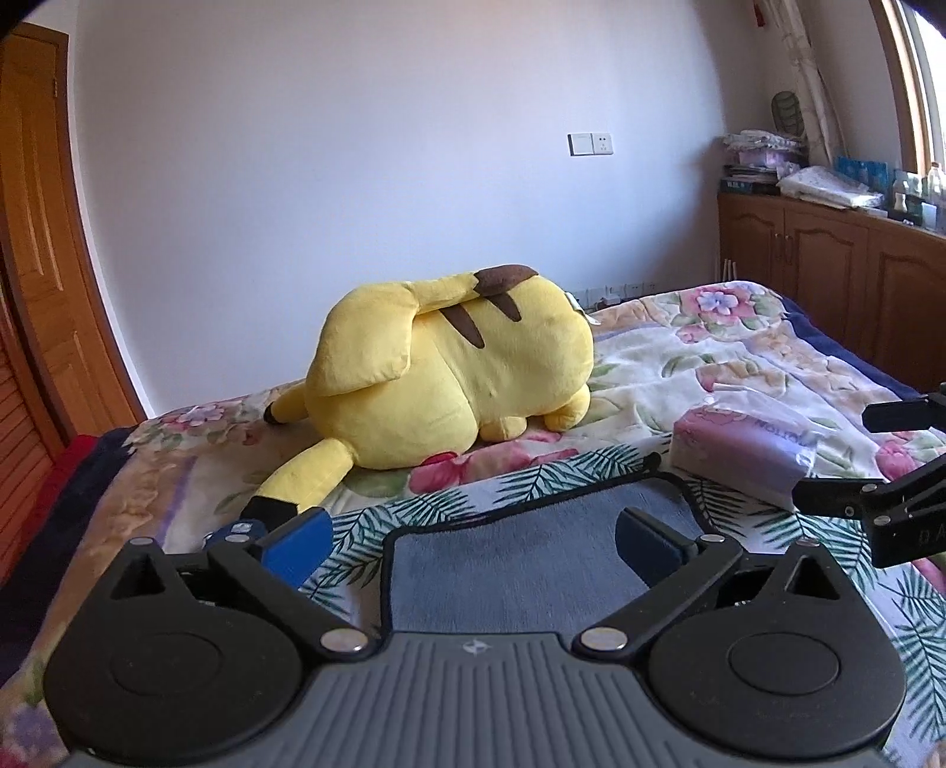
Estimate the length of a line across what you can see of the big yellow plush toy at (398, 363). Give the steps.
Actual size ≈ 22.9 cm
Edge pixels: (372, 284), (429, 457)
Apparent size = √((429 - 372)² + (457 - 284)²) = 182 px
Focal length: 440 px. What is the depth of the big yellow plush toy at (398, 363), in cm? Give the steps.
Depth = focal length · actual size / apparent size = 440 · 22.9 / 182 = 55.4 cm
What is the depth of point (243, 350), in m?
1.498
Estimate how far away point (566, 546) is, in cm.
37.2
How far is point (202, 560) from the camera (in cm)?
8.5
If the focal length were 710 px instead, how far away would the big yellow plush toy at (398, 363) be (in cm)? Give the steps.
Depth = focal length · actual size / apparent size = 710 · 22.9 / 182 = 89.3 cm
